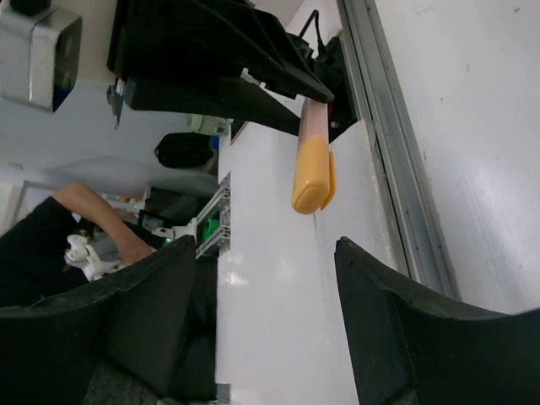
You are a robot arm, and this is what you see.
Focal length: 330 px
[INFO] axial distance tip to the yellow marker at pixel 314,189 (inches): 0.9
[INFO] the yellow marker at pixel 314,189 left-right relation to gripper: right
